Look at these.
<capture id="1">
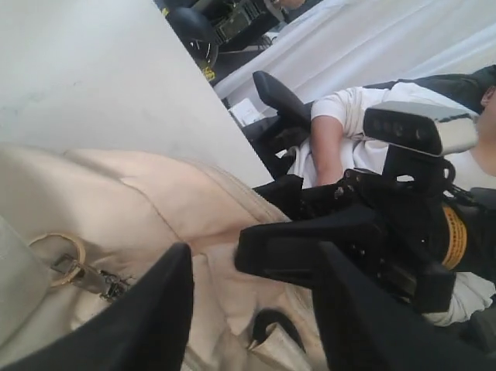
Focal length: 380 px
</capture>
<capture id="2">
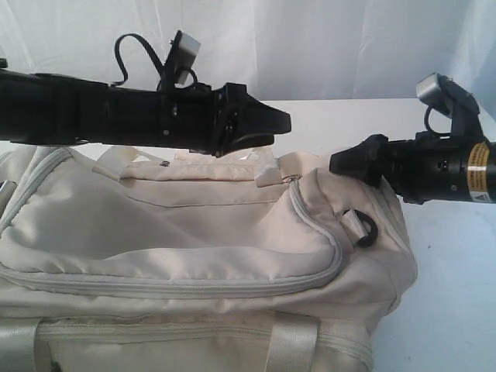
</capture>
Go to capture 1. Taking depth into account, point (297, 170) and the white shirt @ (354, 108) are 24 cm apart.
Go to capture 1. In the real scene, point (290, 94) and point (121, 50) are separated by 55 cm, point to point.
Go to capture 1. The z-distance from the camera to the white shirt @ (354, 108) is 98 cm.
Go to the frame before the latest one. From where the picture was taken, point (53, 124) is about 36 cm away.
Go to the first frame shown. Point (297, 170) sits 90 cm from the camera.
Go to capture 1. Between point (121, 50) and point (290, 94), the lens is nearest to point (121, 50).
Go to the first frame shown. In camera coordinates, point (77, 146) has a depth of 37 cm.
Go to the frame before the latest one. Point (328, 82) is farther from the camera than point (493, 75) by 114 cm.
